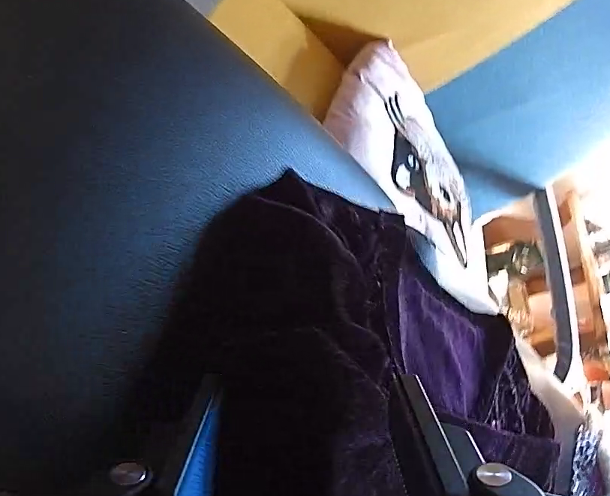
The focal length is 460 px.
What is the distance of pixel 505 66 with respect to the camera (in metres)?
0.77

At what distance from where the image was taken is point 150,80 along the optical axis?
18.0cm

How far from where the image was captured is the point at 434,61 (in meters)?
0.77

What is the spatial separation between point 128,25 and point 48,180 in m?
0.09

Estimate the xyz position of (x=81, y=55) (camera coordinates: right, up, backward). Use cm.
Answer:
(-8.8, 7.6, -15.6)

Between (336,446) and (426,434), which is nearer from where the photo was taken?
(426,434)

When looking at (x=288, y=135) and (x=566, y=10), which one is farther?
(x=566, y=10)

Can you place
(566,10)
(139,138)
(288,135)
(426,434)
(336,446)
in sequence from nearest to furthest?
(426,434) → (336,446) → (139,138) → (288,135) → (566,10)

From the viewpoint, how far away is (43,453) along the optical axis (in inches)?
4.22

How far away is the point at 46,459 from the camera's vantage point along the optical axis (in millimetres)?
107

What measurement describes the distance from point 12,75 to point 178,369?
0.12 meters

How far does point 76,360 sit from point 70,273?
1.07 inches

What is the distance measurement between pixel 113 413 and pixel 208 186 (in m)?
0.10

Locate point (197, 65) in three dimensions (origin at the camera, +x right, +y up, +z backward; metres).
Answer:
(-0.051, 0.086, -0.203)

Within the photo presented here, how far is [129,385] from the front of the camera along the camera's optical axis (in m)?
0.14

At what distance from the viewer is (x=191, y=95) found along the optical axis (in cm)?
19.5

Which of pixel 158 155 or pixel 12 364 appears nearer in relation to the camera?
pixel 12 364

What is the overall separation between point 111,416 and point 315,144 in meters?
0.18

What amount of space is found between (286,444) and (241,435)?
12 millimetres

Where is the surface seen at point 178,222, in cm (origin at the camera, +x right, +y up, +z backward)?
(-4.8, 1.0, -17.0)

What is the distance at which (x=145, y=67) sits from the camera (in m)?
0.18

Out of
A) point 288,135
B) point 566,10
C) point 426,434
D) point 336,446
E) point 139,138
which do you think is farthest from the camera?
point 566,10

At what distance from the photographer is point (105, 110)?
0.16 m
